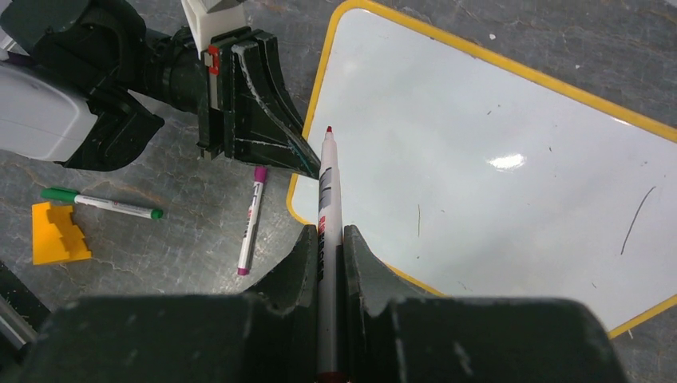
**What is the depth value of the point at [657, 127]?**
7.5 in

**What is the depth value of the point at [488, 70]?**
8.3 in

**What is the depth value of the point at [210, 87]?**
10.2 in

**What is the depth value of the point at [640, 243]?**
9.0 in

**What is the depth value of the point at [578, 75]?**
14.9 in

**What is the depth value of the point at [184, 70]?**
10.6 in

